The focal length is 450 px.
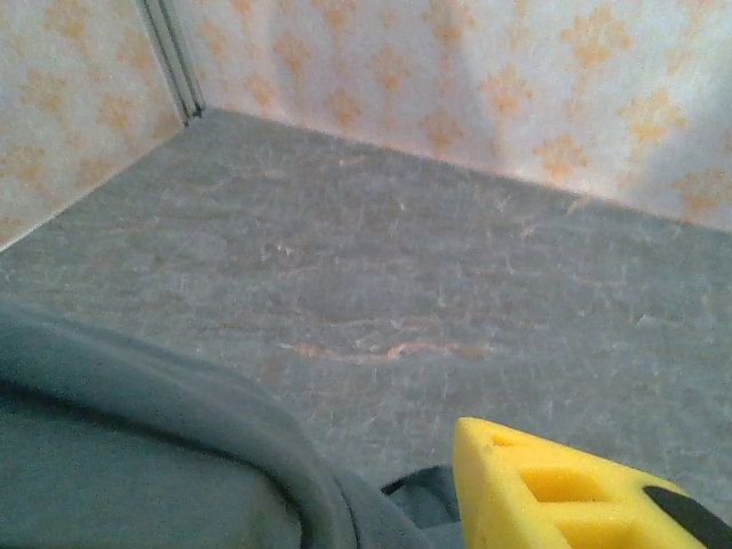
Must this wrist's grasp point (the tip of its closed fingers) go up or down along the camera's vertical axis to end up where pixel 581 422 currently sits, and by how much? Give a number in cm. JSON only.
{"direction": "down", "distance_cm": 7.6}

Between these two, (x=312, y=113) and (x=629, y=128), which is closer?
(x=629, y=128)

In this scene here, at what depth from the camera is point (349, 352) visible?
376mm

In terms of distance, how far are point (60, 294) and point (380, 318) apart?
0.321 metres

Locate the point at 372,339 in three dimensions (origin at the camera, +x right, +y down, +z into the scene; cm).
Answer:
(0.1, 5.9, 38.4)

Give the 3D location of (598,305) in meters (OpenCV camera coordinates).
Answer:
(0.203, 0.031, 0.395)

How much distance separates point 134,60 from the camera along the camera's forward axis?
25.05 inches

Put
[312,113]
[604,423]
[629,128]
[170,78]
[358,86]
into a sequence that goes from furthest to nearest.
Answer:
[170,78], [312,113], [358,86], [629,128], [604,423]

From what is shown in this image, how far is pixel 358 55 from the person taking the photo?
534 mm

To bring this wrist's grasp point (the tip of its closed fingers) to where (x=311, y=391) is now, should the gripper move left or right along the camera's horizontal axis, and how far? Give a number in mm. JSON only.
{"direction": "left", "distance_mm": 47}

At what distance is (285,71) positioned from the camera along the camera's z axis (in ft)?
1.986

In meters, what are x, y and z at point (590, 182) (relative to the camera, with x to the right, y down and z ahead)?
(0.244, -0.098, 0.493)

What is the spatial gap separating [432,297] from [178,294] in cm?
24.4

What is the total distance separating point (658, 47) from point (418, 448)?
1.290 feet

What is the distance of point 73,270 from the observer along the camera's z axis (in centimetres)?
46.3

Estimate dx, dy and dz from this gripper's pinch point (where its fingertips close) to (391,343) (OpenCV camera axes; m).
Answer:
(0.017, 0.027, 0.287)

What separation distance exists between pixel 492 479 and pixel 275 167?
54.9 centimetres

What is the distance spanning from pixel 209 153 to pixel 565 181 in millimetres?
453

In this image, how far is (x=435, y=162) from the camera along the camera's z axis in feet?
1.830

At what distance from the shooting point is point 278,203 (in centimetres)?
52.0

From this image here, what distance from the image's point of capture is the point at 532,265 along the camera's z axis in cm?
43.2

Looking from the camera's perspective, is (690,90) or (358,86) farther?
(358,86)

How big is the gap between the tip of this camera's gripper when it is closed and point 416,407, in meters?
0.258

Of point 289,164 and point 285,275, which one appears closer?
point 285,275

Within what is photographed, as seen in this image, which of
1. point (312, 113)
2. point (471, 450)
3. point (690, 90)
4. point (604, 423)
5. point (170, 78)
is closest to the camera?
point (471, 450)

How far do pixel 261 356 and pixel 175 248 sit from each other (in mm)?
180

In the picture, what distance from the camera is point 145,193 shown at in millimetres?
547
